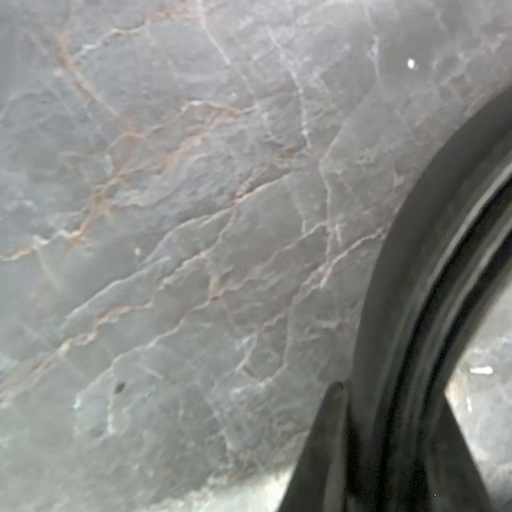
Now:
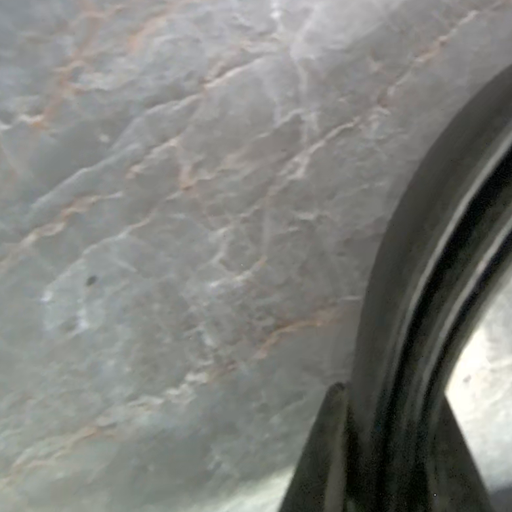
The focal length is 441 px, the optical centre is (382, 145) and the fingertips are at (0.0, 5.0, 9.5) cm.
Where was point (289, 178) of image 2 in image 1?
[312, 288]
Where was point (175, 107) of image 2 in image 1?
[206, 221]
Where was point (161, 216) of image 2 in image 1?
[189, 325]
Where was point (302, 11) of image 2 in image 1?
[330, 128]
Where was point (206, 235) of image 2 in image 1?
[231, 344]
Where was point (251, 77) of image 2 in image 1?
[280, 191]
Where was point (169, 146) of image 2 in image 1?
[198, 259]
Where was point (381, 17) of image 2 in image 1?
[406, 133]
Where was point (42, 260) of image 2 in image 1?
[74, 369]
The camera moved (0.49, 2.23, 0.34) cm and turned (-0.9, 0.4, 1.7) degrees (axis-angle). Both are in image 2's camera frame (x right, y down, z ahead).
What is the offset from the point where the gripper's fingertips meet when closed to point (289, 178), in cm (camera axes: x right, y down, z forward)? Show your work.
Same point in image 1: (312, 288)
Lens distortion: small, but non-square pixels can throw off triangulation
Depth by eye: about 9.7 cm
Right of the camera = (x - centre x) * depth / focal length = (289 - 382) * 9.7 / 441 = -2.0 cm
Down from the camera = (y - centre y) * depth / focal length = (178 - 145) * 9.7 / 441 = 0.7 cm
From the fingertips = (right, down, depth) - fingertips = (-2.0, 0.7, 9.7) - (0.0, 5.0, 9.5) = (-2.0, -4.3, 0.2) cm
Is that point where the fingertips would close? no
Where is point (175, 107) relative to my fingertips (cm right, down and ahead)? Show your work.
Same point in image 1: (206, 221)
Lens distortion: small
With the camera's turn undone = (206, 221) rotated by (0.9, -0.4, -1.7) degrees = (205, 219)
Parallax in y = 219 - 107 = 112 px
Pixels from centre = 219 - 145 = 74 px
Depth = (focal length * move down - pixels from centre * move ahead) / parallax = (441 * 2.23 - 74 * 0.34) / 112 = (983.43 - 25.16) / 112 = 958.27 / 112 = 8.6 cm
Right of the camera = (x - centre x) * depth / focal length = (175 - 382) * 8.6 / 441 = -4.0 cm
Down from the camera = (y - centre y) * depth / focal length = (107 - 145) * 8.6 / 441 = -0.7 cm
From the fingertips = (right, down, depth) - fingertips = (-4.0, -0.7, 8.6) - (0.0, 5.0, 9.5) = (-4.0, -5.7, -0.9) cm
Is that point where the fingertips would close? no
